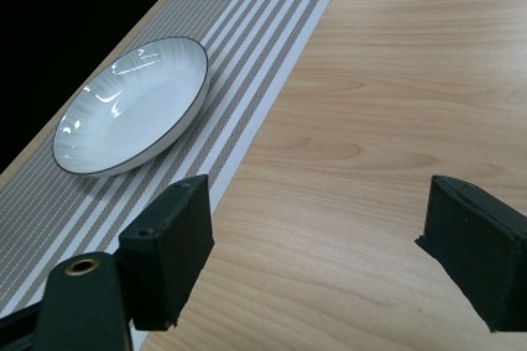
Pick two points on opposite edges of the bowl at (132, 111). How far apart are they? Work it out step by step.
Physical size ≈ 17.3 cm
Edge pixels: (60, 166), (205, 54)
Apparent size = √((205 − 60)² + (166 − 54)²) = 183 px
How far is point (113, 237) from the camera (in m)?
0.261
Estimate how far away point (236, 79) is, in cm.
31.9
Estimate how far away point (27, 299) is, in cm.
25.7
